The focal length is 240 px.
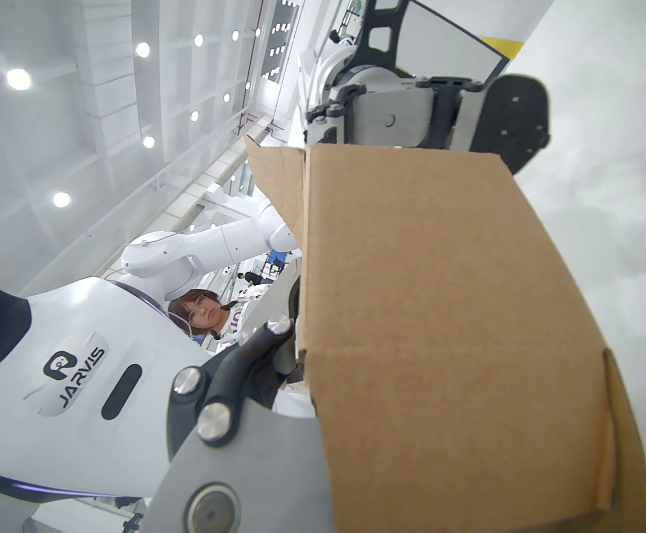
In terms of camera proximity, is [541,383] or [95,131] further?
[95,131]

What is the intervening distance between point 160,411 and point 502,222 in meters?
0.434

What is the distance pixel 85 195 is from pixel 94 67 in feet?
6.221

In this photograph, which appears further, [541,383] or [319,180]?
[319,180]

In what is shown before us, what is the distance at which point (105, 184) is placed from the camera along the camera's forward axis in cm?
390.9

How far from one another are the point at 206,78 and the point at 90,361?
6.120 meters

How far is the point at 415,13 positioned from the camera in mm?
1004

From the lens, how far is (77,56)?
2.832 meters

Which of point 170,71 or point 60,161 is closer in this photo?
point 60,161

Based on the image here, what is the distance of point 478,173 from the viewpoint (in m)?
0.093

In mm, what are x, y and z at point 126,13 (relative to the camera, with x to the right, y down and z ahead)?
(-2745, -3378, 3021)

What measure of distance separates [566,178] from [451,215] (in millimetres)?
282

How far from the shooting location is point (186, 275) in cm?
50.3

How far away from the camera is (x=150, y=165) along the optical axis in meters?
4.520

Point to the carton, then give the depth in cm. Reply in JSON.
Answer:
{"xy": [444, 327], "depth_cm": 5.8}

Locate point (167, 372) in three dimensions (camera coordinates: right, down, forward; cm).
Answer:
(-22.4, 17.9, 34.1)

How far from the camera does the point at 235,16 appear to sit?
14.872 ft

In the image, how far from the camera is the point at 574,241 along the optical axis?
217mm
